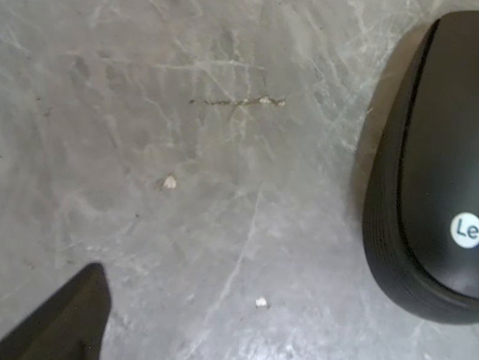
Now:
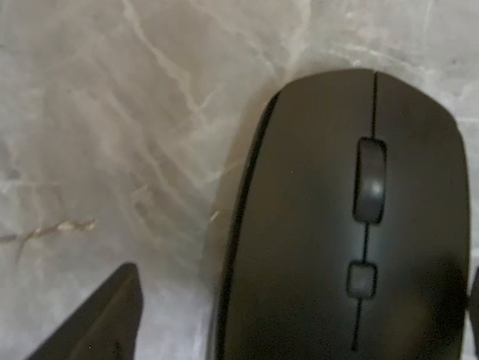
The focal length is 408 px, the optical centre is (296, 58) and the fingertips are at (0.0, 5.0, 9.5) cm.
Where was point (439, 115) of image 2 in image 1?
out of view
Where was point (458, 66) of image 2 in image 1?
out of view
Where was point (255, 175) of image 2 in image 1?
[425, 68]
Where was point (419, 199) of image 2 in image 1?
out of view
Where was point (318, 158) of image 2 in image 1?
[471, 62]
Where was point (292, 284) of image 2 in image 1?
[454, 139]
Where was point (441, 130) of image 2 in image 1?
out of view
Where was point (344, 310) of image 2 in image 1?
out of view
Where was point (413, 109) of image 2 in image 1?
out of view
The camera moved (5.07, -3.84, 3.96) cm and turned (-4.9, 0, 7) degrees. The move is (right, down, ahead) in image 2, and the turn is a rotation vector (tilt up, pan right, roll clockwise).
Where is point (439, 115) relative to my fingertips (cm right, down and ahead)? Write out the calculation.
Same point in image 1: out of view, so can't triangulate
Depth by eye: about 10.1 cm
Right of the camera = (x - centre x) * depth / focal length = (439 - 296) * 10.1 / 408 = 3.5 cm
Down from the camera = (y - centre y) * depth / focal length = (115 - 58) * 10.1 / 408 = 1.4 cm
Offset = (right, down, depth) - fingertips = (3.5, 1.4, 10.1) - (0.0, 5.0, 9.5) = (3.5, -3.6, 0.6) cm
Between the fingers? no
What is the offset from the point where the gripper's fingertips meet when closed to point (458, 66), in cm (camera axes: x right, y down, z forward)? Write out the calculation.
Same point in image 1: out of view, so can't triangulate
Depth by eye: about 11.9 cm
Right of the camera = (x - centre x) * depth / focal length = (458 - 296) * 11.9 / 408 = 4.7 cm
Down from the camera = (y - centre y) * depth / focal length = (66 - 58) * 11.9 / 408 = 0.2 cm
Offset = (right, down, depth) - fingertips = (4.7, 0.2, 11.9) - (0.0, 5.0, 9.5) = (4.7, -4.8, 2.4) cm
Between the fingers? no
